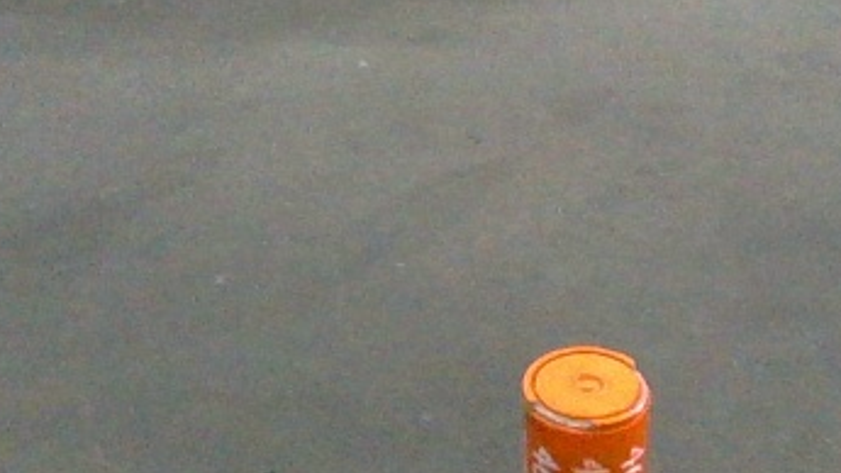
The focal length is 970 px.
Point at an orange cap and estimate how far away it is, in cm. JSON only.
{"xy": [588, 464], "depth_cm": 33.5}
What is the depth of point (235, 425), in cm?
44.8
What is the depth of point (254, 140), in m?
0.757
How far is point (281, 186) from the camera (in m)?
0.680
